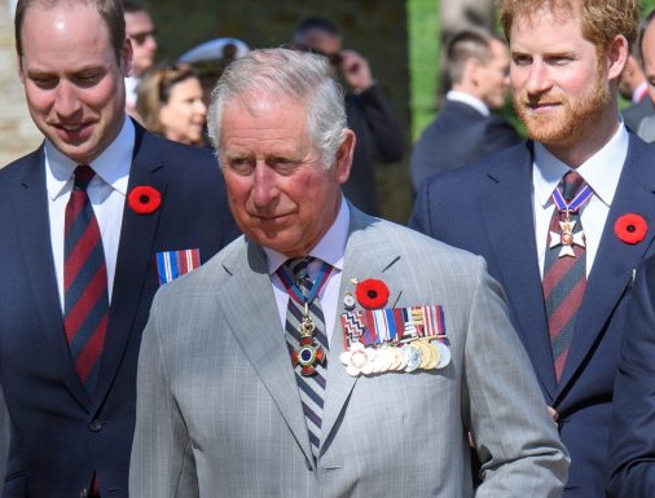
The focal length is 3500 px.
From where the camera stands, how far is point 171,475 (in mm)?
6954

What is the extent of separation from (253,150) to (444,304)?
0.52m

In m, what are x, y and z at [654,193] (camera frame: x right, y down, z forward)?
(0.82, -0.14, 8.77)

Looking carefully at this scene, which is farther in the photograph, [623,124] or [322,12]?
[322,12]

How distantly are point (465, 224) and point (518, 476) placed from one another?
92.4 inches

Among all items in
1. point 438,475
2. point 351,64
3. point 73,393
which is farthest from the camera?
point 351,64

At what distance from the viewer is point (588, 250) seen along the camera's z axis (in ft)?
28.6

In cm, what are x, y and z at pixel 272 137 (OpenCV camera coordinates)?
(-10, -21, 660)

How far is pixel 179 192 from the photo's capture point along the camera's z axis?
8497 mm

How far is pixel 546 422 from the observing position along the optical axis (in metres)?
6.89

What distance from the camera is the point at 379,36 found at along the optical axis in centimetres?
5251

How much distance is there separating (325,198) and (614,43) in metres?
2.24

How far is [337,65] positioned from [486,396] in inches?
504

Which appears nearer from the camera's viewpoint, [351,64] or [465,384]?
[465,384]

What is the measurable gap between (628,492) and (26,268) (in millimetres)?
2014

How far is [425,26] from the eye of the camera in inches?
2946

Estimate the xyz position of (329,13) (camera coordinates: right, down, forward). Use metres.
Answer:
(0.03, -3.48, 51.73)

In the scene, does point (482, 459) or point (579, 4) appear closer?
point (482, 459)

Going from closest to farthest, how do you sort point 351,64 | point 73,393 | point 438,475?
point 438,475 < point 73,393 < point 351,64

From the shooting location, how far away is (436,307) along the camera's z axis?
6830mm

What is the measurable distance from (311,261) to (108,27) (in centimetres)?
147

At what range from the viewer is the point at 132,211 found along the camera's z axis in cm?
837

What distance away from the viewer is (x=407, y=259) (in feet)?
23.0
